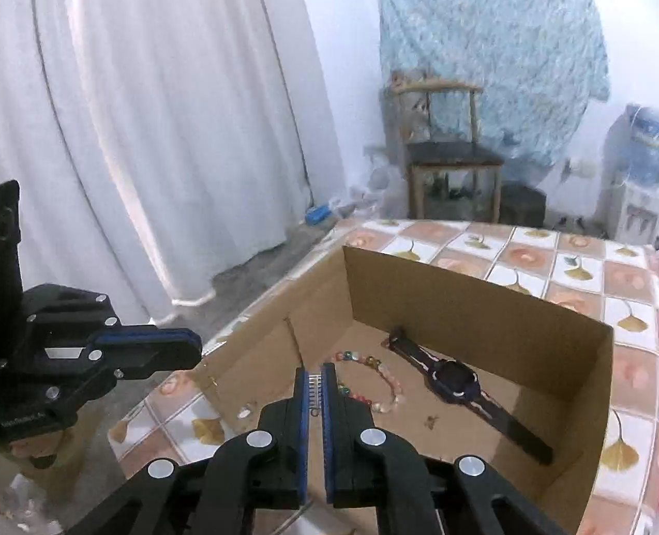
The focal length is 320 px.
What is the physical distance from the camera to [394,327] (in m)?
0.371

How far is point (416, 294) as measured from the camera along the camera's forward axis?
32.6 centimetres

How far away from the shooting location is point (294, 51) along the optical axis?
4.423 feet

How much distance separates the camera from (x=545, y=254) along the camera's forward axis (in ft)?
1.509

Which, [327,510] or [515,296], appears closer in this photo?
[327,510]

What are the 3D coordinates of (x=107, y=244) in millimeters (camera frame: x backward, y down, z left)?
(-1035, -114, 867)

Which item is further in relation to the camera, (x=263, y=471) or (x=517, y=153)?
(x=517, y=153)

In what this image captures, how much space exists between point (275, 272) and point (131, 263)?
0.640 m

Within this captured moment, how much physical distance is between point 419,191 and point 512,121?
2.713 ft

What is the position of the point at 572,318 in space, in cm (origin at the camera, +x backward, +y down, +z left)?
(-21.2, 3.7, -20.9)

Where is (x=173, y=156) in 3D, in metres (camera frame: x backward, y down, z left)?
(-1.140, -0.472, 0.630)

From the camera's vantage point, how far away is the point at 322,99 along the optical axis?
145.1 cm

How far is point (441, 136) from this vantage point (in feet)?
5.520

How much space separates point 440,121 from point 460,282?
5.651ft

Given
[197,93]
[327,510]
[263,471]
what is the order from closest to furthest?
[263,471]
[327,510]
[197,93]

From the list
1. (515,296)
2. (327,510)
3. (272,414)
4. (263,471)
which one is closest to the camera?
(263,471)

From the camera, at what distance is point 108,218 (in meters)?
0.997

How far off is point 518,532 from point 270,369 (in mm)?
286

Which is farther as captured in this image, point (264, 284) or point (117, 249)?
point (264, 284)

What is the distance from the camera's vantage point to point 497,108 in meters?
1.404

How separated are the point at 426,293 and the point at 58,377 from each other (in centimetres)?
31.1

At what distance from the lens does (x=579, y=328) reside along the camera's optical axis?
0.687ft

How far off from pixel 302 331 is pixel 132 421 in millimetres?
256
